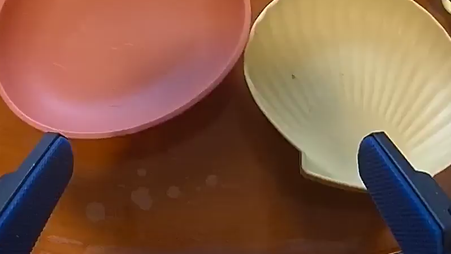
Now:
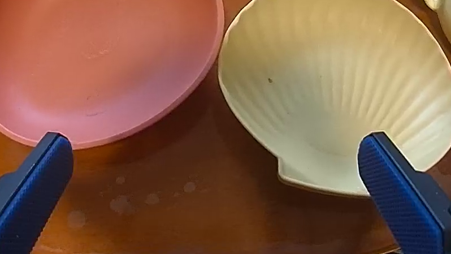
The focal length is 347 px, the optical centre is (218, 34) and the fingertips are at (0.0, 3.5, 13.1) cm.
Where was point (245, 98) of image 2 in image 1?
[269, 93]
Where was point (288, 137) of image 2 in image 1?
[311, 133]
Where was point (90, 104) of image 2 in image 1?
[113, 95]
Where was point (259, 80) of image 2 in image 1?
[282, 76]
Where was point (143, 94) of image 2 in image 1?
[168, 86]
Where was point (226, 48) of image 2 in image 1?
[252, 43]
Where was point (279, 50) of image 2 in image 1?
[302, 46]
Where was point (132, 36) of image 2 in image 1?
[158, 28]
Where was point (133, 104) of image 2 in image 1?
[157, 96]
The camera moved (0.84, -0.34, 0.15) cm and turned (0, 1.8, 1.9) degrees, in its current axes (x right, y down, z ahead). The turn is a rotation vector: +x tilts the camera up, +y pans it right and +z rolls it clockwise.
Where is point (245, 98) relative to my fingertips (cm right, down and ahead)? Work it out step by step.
In image 1: (269, 93)
Lens distortion: small
With the camera's turn undone = (269, 93) rotated by (0, -1.8, -1.9) degrees = (260, 91)
Parallax in x = 260 - 245 = 15 px
Pixels from centre = 260 - 218 = 42 px
Depth = (focal length * move right - pixels from centre * move ahead) / parallax = (347 * 0.84 - 42 * 0.15) / 15 = (291.48 - 6.3) / 15 = 285.18 / 15 = 19.0 cm
Right of the camera = (x - centre x) * depth / focal length = (245 - 218) * 19.0 / 347 = 1.5 cm
Down from the camera = (y - centre y) * depth / focal length = (98 - 34) * 19.0 / 347 = 3.5 cm
From the fingertips = (right, down, depth) - fingertips = (1.5, 3.5, 19.0) - (0.0, 3.5, 13.1) = (1.5, 0.0, 5.9) cm
Is that point where the fingertips would close? no
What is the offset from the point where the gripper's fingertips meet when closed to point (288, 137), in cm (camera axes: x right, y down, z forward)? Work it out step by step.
In image 1: (311, 133)
Lens distortion: too large to triangulate
Depth ≈ 18.3 cm
Right of the camera ≈ 3.9 cm
Down from the camera ≈ 5.7 cm
From the fingertips = (right, down, depth) - fingertips = (3.9, 5.7, 18.3) - (0.0, 3.5, 13.1) = (3.9, 2.2, 5.2) cm
Is that point where the fingertips would close? no
